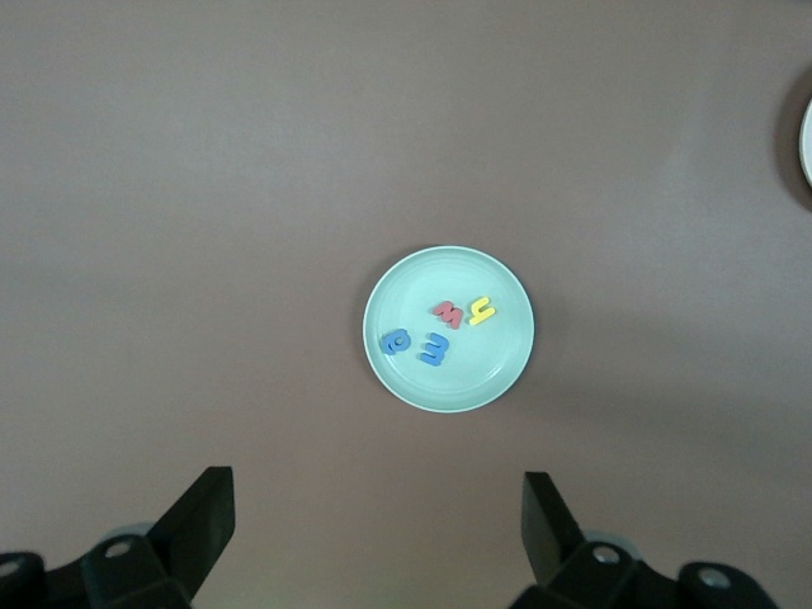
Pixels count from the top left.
How far are the pincers' tips from the green plate at (448, 379)?
Answer: About 444 millimeters.
